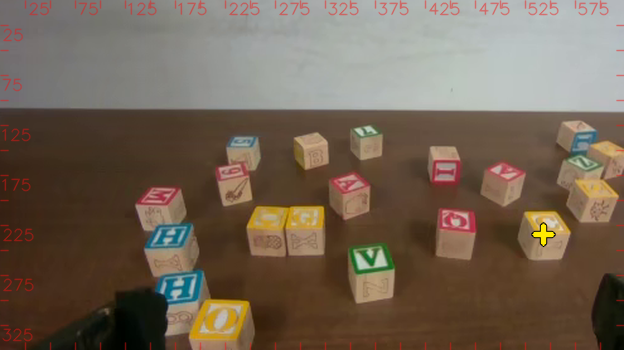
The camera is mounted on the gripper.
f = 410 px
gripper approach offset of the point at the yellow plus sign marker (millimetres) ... 208
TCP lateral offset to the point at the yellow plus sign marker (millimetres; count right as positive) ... 146
